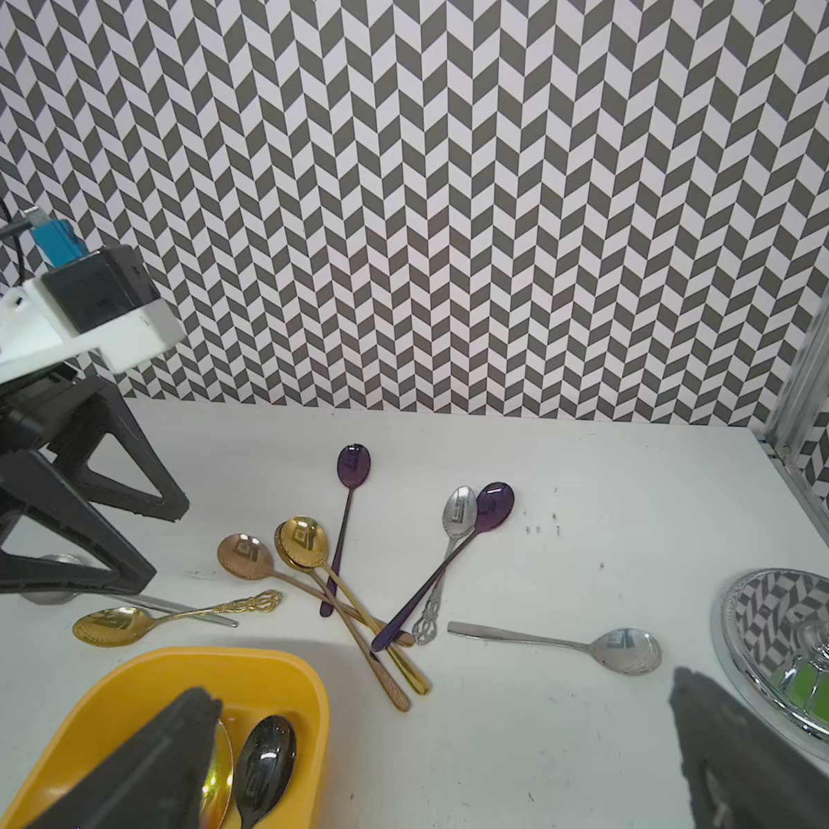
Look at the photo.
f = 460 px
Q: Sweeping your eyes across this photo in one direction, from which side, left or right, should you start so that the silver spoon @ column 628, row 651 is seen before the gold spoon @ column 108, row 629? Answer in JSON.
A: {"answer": "right"}
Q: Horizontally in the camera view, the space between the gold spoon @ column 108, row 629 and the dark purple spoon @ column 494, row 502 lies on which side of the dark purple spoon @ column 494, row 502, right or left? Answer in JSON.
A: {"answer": "left"}
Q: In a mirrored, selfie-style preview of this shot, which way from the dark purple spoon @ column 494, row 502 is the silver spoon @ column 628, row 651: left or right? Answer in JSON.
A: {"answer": "left"}
